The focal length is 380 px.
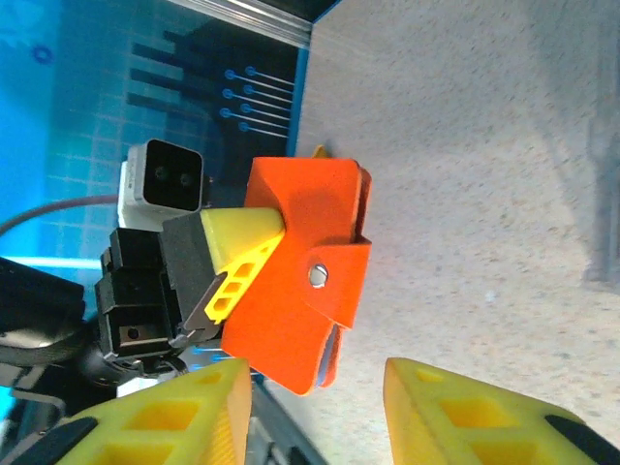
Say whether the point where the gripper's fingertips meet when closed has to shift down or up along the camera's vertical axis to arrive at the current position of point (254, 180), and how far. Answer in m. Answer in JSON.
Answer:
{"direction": "up", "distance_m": 0.064}

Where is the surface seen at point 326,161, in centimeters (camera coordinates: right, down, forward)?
(0.7, -3.3, 16.8)

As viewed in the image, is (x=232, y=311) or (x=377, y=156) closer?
(x=232, y=311)

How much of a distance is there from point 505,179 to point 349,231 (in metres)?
0.233

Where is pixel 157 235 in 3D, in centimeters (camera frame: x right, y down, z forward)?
(-8.8, 0.0, 21.5)

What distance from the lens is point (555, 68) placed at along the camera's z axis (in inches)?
11.74

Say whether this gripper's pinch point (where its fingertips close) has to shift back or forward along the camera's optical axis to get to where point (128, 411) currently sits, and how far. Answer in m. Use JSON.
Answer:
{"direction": "back", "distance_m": 0.027}

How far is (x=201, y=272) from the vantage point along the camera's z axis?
0.176 metres

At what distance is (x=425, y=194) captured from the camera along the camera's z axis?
16.21 inches

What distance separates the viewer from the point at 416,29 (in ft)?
1.485

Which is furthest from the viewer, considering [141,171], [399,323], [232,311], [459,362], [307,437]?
[307,437]

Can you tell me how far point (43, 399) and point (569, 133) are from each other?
16.32 inches

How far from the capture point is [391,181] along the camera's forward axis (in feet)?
1.523

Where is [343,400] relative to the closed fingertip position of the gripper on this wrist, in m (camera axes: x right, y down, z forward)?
(0.041, 0.185, 0.413)

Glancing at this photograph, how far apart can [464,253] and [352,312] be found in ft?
0.786

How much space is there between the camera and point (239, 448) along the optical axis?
83mm

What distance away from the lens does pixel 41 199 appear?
60.4 centimetres

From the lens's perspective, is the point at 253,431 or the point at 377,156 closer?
the point at 377,156

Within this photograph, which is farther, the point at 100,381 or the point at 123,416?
the point at 100,381

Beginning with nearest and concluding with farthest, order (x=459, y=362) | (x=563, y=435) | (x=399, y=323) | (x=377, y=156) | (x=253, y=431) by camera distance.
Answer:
(x=563, y=435), (x=459, y=362), (x=399, y=323), (x=377, y=156), (x=253, y=431)

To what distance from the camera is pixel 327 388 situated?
54.3 cm

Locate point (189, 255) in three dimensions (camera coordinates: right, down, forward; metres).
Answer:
(-0.059, 0.009, 0.183)

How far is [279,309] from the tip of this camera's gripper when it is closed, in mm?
84

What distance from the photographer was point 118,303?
0.188 meters

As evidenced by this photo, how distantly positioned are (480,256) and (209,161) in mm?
539

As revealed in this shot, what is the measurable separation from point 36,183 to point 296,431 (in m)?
0.577

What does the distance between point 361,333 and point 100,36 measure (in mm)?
632
